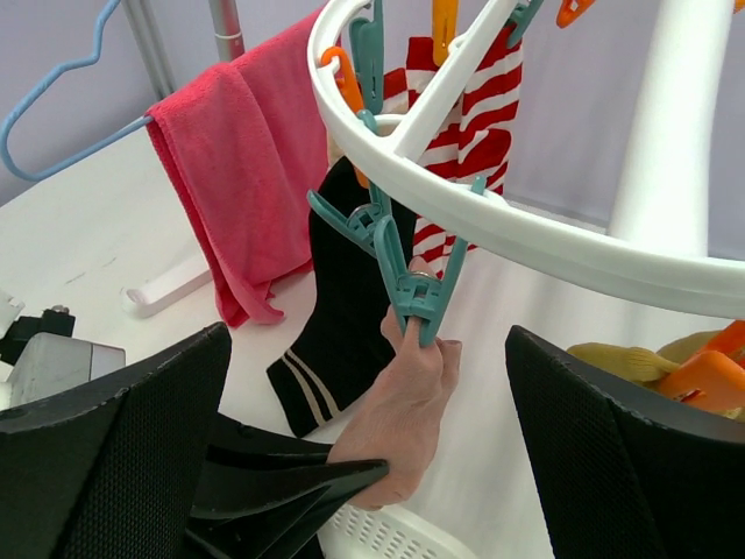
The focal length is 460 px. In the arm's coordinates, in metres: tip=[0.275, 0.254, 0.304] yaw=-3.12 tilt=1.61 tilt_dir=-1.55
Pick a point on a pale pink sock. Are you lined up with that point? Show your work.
Pale pink sock: at (403, 419)
Where the gripper would land if lowered vertically: (373, 528)
Offset right in the image ≈ 0.015 m
Offset up in the image ≈ 0.009 m
Image right, in the arm's axes = (cos(yaw), sin(yaw)) = (cos(-3.12), sin(-3.12)) = (-1.000, -0.022)
Image up, in the arm's axes = (-sin(yaw), cos(yaw)) = (0.022, -1.000)
Move = offset right * image right + offset up * image up = 0.015 * (-1.000, -0.022) + 0.009 * (0.022, -1.000) = (-0.015, -0.009) m
New position = tip + move = (0.275, 0.254) + (-0.015, -0.009) = (0.260, 0.245) m
Distance to move = sqrt((-0.015)^2 + (-0.009)^2) = 0.017 m
Lined up (within 0.02 m)? 0.017 < 0.02, so yes
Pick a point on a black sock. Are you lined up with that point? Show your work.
Black sock: at (338, 315)
Where the gripper would land if lowered vertically: (373, 528)
Offset right in the image ≈ -0.025 m
Offset up in the image ≈ 0.121 m
Image right, in the arm's axes = (cos(yaw), sin(yaw)) = (cos(-3.12), sin(-3.12)) = (-1.000, -0.022)
Image up, in the arm's axes = (-sin(yaw), cos(yaw)) = (0.022, -1.000)
Move = offset right * image right + offset up * image up = -0.025 * (-1.000, -0.022) + 0.121 * (0.022, -1.000) = (0.028, -0.120) m
New position = tip + move = (0.275, 0.254) + (0.028, -0.120) = (0.303, 0.134) m
Distance to move = sqrt(0.028^2 + (-0.120)^2) = 0.123 m
Lined up (within 0.02 m)? 0.123 >= 0.02, so no
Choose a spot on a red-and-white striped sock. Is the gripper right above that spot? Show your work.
Red-and-white striped sock: at (466, 117)
Where the gripper would land if lowered vertically: (373, 528)
Offset right in the image ≈ 0.077 m
Offset up in the image ≈ 0.259 m
Image right, in the arm's axes = (cos(yaw), sin(yaw)) = (cos(-3.12), sin(-3.12)) = (-1.000, -0.022)
Image up, in the arm's axes = (-sin(yaw), cos(yaw)) = (0.022, -1.000)
Move = offset right * image right + offset up * image up = 0.077 * (-1.000, -0.022) + 0.259 * (0.022, -1.000) = (-0.071, -0.261) m
New position = tip + move = (0.275, 0.254) + (-0.071, -0.261) = (0.204, -0.007) m
Distance to move = sqrt((-0.071)^2 + (-0.261)^2) = 0.270 m
Lined up (within 0.02 m)? 0.270 >= 0.02, so no
